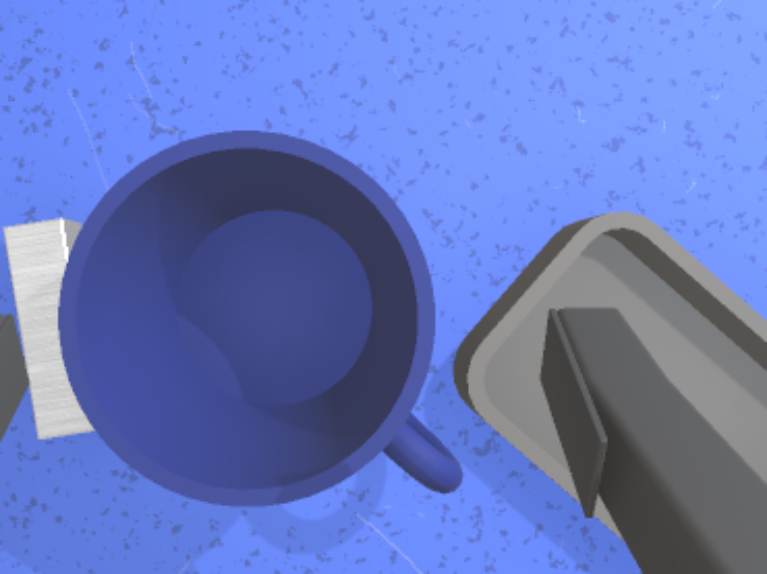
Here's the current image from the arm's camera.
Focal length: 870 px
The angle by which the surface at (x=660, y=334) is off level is 0 degrees.
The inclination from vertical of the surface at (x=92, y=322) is 2 degrees.
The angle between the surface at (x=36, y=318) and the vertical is 90 degrees.
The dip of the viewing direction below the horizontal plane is 86 degrees.
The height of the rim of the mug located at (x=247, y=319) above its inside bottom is 11.3 cm.
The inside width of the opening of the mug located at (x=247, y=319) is 8.3 cm.
